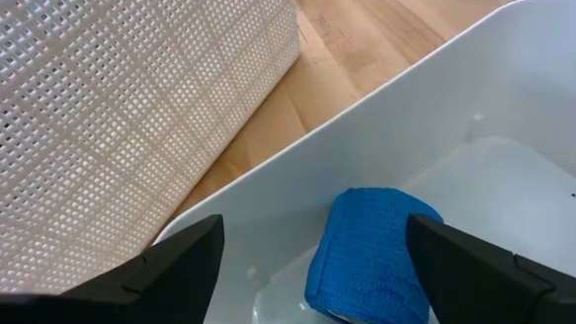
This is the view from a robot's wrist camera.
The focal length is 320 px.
What is the true 3D distance from the blue bandage roll at (370, 266) to the surface at (456, 233)?
=> approx 44 millimetres
From the camera, how far is the blue bandage roll at (370, 266)?
=> About 123 millimetres.
Compared with the surface at (274, 121), is the surface at (180, 84) closer to the camera?
=> yep
I'd like the distance from the camera to the surface at (26, 152).
=> Estimated at 123 millimetres.
Roughly how far is the surface at (270, 283) from the surface at (180, 84) in the actual scene?
=> It comes to 119 millimetres.
Tell me the distance from the viewpoint to the surface at (555, 177).
=> The depth is 164 millimetres.
Answer this for the image: the surface at (270, 283) closer to the camera than the surface at (456, 233)?
=> nope
Taking depth into account, what's the distance between the surface at (26, 152) and the surface at (491, 202)?
=> Around 214 millimetres, point to point.
